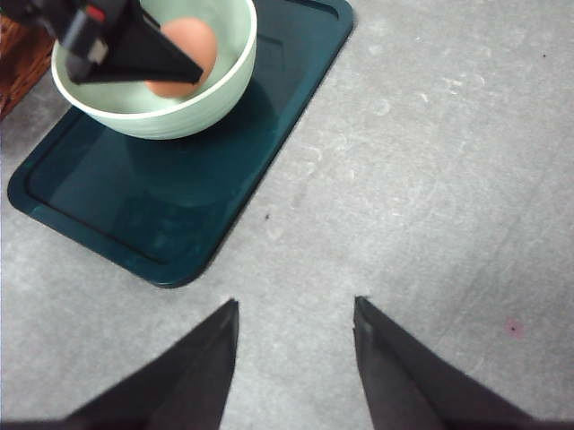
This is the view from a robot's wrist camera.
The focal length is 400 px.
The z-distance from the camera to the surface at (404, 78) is 30.7 centimeters.
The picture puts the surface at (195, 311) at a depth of 24.7 centimeters.
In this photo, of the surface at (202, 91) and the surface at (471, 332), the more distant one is the surface at (202, 91).
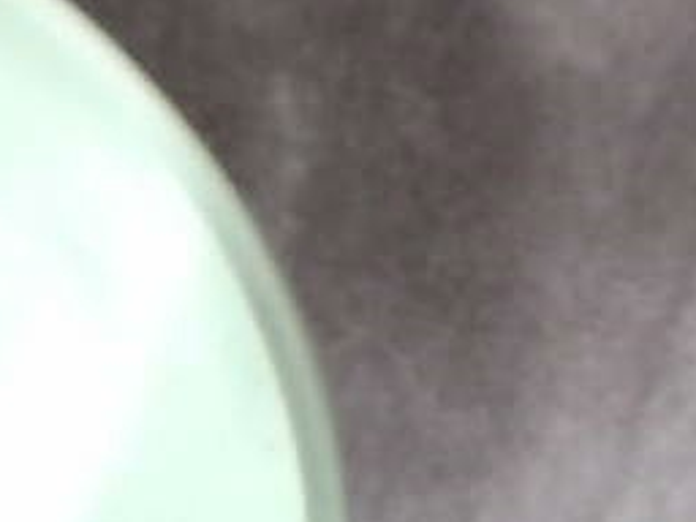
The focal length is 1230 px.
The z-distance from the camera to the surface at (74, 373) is 17.1 centimeters.
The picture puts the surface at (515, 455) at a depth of 16.1 centimeters.
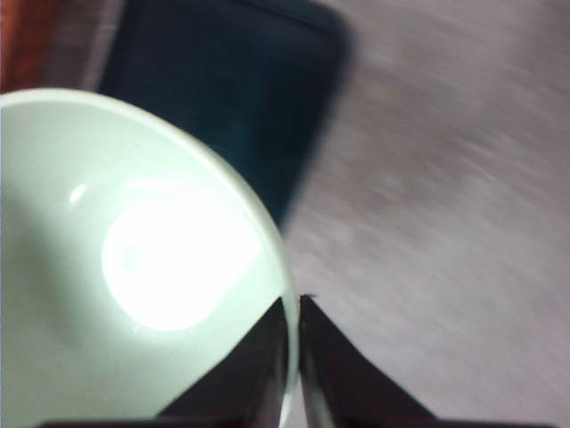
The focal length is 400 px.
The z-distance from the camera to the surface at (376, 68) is 25.2 centimeters.
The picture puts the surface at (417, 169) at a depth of 25.1 centimeters.
